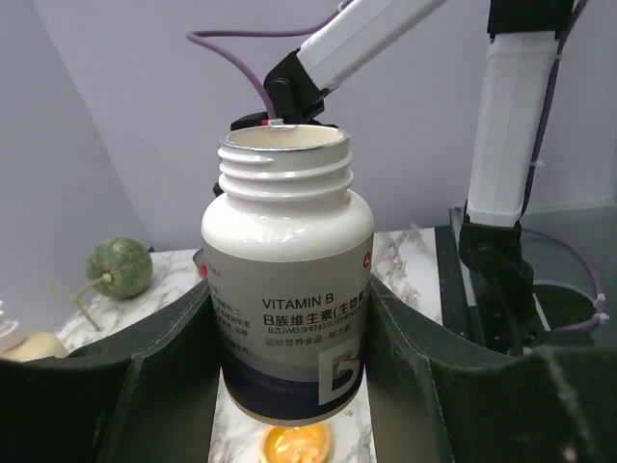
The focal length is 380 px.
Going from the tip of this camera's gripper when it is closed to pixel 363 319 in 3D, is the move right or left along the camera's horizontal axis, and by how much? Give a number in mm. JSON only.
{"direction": "right", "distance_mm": 23}

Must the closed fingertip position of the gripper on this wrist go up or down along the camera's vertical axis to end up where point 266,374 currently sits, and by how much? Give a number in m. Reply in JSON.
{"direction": "down", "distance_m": 0.020}

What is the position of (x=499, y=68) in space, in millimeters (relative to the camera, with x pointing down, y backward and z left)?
(-154, -344, -174)

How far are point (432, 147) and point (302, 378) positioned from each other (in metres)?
0.676

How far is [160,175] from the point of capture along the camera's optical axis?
87.6cm

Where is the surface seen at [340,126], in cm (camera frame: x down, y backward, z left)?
(-20.9, -72.4, -5.7)

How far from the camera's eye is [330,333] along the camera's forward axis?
0.336 feet

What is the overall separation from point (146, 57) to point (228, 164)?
0.789 meters

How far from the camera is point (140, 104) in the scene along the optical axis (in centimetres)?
79.5

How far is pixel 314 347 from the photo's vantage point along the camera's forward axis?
0.103 meters

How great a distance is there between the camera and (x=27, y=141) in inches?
27.39

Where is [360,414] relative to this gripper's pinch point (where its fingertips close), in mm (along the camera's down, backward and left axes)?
(180, -270, -61)

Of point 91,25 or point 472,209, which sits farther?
point 91,25

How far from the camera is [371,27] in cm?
36.9

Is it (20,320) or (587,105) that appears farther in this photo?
(20,320)

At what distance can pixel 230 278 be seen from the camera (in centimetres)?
9.7

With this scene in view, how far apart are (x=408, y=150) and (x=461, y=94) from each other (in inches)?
5.22

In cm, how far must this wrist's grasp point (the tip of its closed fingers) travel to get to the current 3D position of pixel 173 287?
67.8

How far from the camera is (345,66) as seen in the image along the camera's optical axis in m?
0.396

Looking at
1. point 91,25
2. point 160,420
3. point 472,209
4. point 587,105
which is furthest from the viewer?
point 91,25

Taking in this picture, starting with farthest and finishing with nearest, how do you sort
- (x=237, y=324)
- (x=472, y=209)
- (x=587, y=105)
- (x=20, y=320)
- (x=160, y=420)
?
(x=20, y=320)
(x=587, y=105)
(x=472, y=209)
(x=237, y=324)
(x=160, y=420)

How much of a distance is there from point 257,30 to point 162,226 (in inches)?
20.82

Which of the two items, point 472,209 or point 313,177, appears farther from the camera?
point 472,209

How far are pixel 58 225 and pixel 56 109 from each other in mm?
234

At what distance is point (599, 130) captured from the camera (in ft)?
2.051

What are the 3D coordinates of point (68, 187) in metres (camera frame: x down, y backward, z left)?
(-0.100, -0.775, 0.502)

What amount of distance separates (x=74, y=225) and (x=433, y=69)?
30.06 inches
